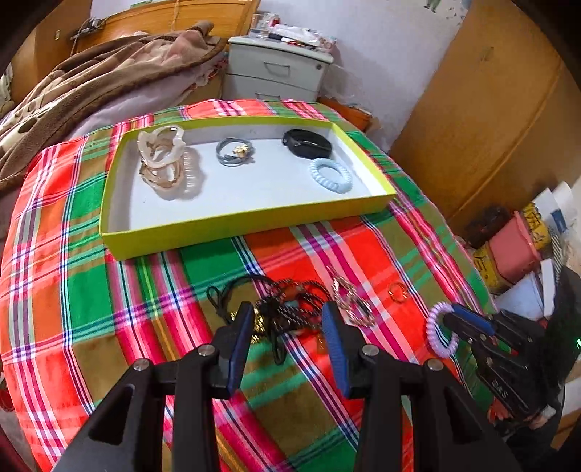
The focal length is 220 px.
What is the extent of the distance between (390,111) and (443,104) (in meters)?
0.400

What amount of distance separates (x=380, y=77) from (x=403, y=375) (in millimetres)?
1431

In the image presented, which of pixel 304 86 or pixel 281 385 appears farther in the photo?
pixel 304 86

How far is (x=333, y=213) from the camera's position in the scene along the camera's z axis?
205 mm

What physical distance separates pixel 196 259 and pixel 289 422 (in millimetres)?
135

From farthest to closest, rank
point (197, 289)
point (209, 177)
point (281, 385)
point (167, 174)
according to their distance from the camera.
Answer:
point (209, 177)
point (167, 174)
point (197, 289)
point (281, 385)

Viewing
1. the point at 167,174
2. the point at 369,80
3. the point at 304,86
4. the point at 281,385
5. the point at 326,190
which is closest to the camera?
the point at 281,385

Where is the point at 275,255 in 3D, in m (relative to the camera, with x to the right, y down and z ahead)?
(-0.009, 0.004, 0.180)

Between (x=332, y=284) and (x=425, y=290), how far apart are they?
0.380ft

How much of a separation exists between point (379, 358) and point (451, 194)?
918 mm

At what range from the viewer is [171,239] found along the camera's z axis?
0.145 meters

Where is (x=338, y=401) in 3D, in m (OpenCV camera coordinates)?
(0.036, 0.106, 0.128)

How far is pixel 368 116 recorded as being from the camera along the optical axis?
992mm

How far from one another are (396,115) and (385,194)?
51.64 inches

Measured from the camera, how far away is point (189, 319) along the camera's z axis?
0.135 m

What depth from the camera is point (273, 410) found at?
0.385 ft

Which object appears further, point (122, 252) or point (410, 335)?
point (410, 335)

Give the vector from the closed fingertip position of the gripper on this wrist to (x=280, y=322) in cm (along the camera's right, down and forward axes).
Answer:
(-0.4, 1.2, 0.7)

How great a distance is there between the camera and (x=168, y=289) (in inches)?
5.58

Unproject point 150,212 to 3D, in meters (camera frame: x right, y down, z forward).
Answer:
(-0.118, -0.032, 0.167)

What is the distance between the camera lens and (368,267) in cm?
19.9

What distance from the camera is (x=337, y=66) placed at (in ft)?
2.560

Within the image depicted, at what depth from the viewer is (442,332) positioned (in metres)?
0.176

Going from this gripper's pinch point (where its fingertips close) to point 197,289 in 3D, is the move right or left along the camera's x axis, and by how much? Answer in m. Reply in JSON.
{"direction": "left", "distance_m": 0.063}

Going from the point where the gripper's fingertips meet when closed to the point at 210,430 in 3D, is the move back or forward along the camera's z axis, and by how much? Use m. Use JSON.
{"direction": "back", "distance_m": 0.086}

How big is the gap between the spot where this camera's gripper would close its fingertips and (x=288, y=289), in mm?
31

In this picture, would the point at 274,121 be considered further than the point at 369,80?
No
